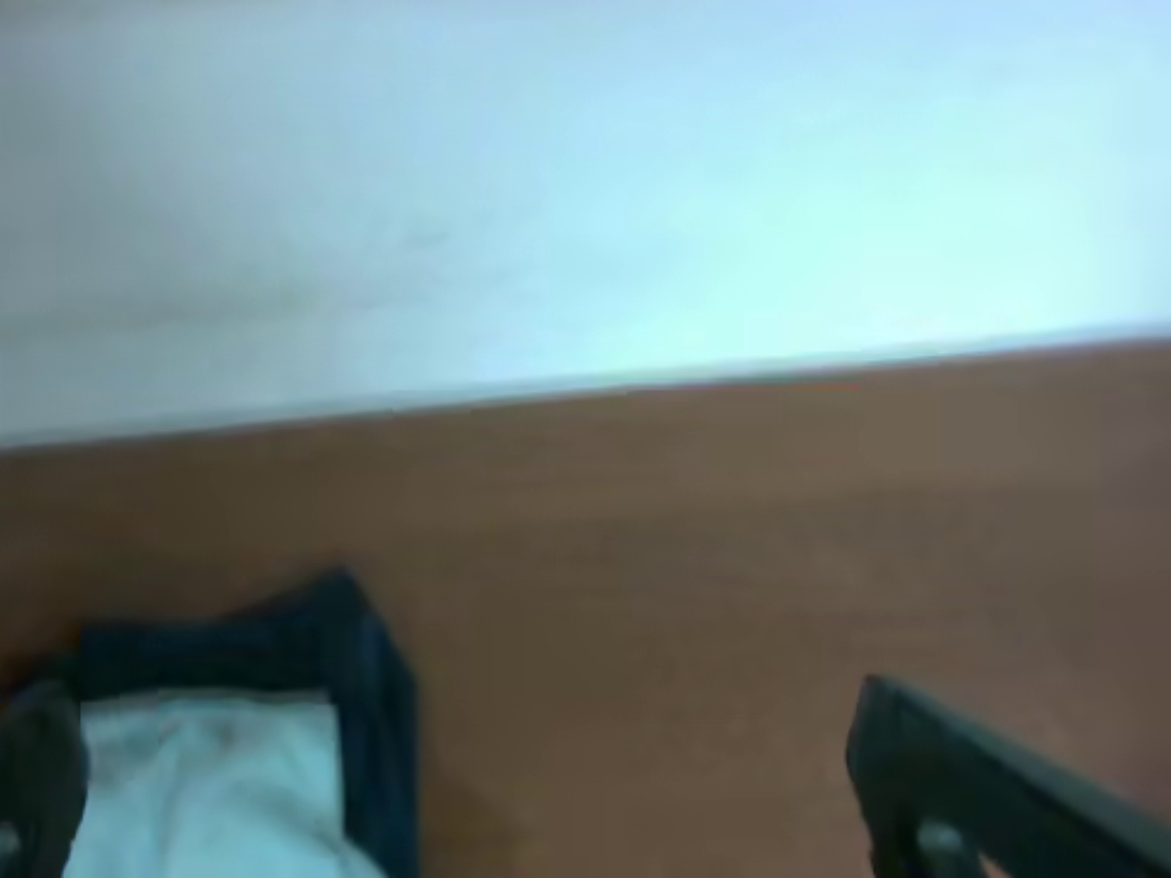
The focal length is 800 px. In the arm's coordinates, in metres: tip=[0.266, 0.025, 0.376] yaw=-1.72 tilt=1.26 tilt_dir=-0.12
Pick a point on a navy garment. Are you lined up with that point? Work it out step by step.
Navy garment: at (301, 647)
Spot straight below the gripper: below the picture
Gap right in the picture ≈ -0.138 m
Gap up in the picture ≈ 0.227 m
Picture right, in the arm's axes = (cos(yaw), sin(yaw)) = (cos(-1.72), sin(-1.72)) = (-0.149, -0.989)
Picture up, in the arm's axes = (-sin(yaw), cos(yaw)) = (0.989, -0.149)
Move = gap right × picture right + gap up × picture up = -0.138 × (-0.149, -0.989) + 0.227 × (0.989, -0.149) = (0.245, 0.103) m
Target = tip + move = (0.266, 0.025) + (0.245, 0.103) = (0.511, 0.128) m
Length of the move = √(0.245² + 0.103²) = 0.266 m
Lined up (within 0.02 m)? 0.266 ≥ 0.02, so no
